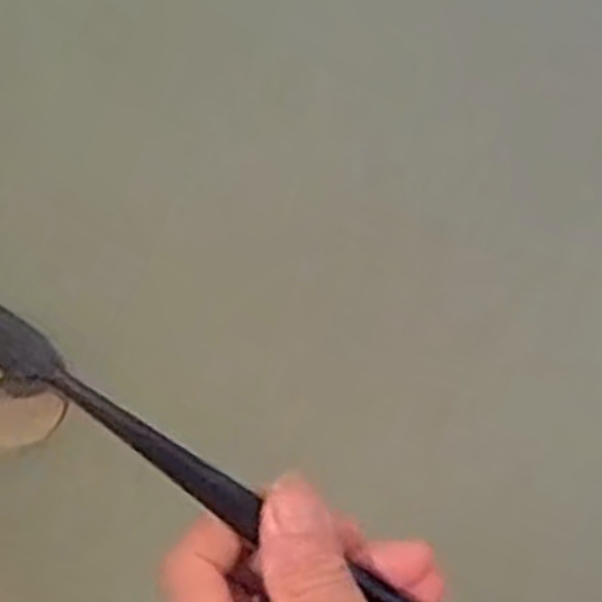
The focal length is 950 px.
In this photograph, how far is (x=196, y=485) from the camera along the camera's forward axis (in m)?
0.263

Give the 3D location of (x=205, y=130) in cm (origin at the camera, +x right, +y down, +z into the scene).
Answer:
(-4.3, -7.7, 42.8)

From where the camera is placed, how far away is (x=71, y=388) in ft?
0.800

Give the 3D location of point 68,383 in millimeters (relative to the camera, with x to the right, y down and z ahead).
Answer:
(-60, 21, 243)

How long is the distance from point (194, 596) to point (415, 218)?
0.818 ft

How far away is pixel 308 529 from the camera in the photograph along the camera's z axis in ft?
0.859

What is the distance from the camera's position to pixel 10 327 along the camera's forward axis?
0.783 ft

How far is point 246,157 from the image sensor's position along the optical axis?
0.435m

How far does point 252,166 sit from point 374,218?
0.205ft

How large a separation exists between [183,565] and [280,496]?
0.111 ft

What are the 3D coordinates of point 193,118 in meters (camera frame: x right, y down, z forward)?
(-0.048, -0.081, 0.423)

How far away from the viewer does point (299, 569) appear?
0.836ft

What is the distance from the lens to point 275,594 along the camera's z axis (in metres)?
0.254

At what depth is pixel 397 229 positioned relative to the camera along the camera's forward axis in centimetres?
45.4

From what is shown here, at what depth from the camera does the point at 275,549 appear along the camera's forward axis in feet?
0.852
